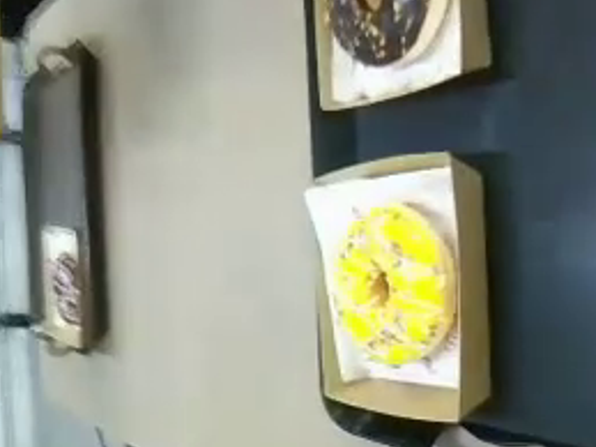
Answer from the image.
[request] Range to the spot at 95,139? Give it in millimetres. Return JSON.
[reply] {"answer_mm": 975}
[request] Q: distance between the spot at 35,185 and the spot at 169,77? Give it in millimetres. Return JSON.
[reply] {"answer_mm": 408}
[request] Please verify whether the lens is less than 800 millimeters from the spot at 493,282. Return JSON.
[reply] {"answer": true}
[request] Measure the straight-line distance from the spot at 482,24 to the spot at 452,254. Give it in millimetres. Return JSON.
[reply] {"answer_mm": 126}
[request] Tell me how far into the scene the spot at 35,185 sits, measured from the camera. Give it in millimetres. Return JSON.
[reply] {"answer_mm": 1125}
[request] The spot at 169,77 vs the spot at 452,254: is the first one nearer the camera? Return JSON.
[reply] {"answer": false}
